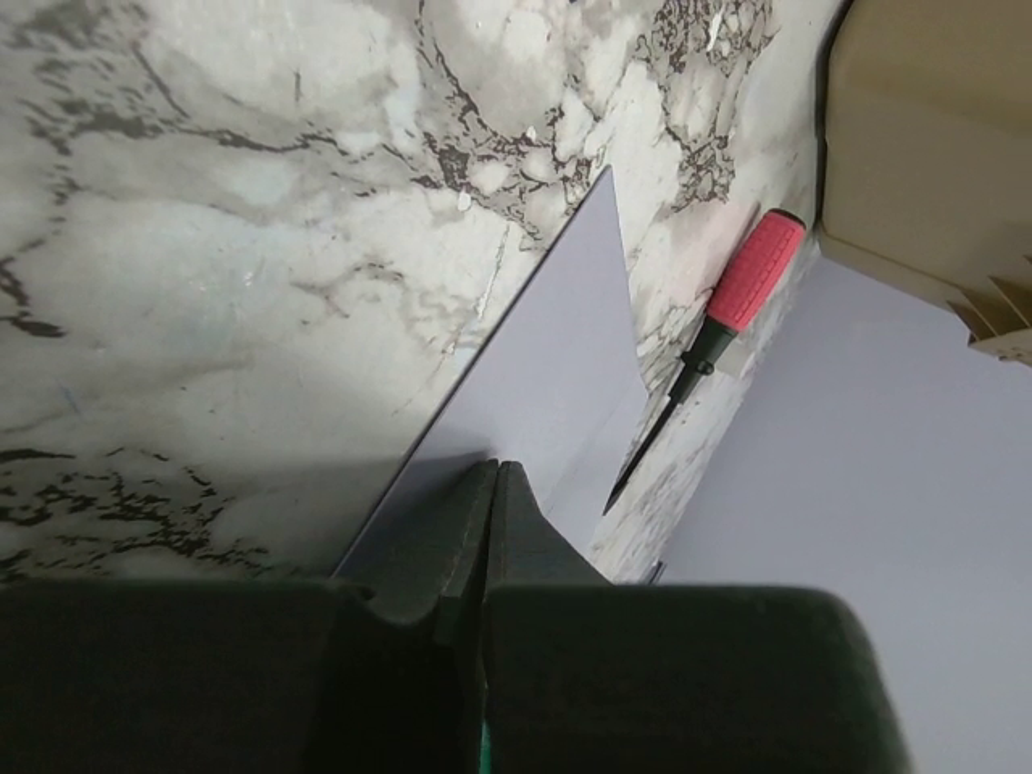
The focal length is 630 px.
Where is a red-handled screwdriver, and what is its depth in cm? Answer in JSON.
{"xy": [753, 270], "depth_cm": 28.0}
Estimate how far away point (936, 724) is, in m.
0.728
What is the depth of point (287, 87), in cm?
6.1
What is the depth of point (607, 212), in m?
0.143
